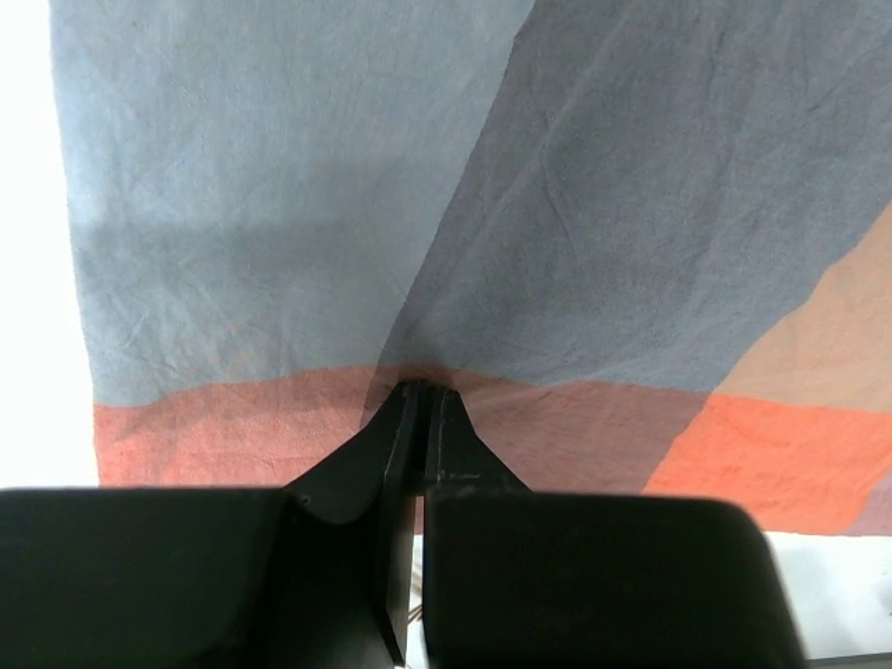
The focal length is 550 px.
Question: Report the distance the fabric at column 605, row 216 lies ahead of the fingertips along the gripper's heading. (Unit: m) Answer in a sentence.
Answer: Only counting the approach direction, the fabric is forward of the fingertip plane by 0.016 m.

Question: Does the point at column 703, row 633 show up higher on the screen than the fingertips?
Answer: No.

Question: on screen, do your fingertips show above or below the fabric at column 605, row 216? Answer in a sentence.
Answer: In the photo, the fingertips are below the fabric at column 605, row 216.

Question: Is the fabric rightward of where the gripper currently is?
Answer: Yes

